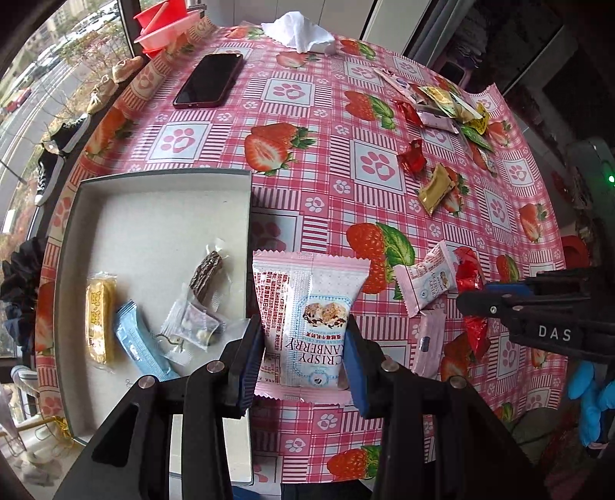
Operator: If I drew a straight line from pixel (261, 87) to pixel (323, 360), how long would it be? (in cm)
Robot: 38.6 cm.
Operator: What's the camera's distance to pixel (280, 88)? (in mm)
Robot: 304 mm.
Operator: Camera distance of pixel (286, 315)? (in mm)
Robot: 111 mm.
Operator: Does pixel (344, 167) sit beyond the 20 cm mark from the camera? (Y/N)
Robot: Y.
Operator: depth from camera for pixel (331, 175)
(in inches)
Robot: 10.6 in.
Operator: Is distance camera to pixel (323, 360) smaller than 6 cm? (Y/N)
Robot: N.
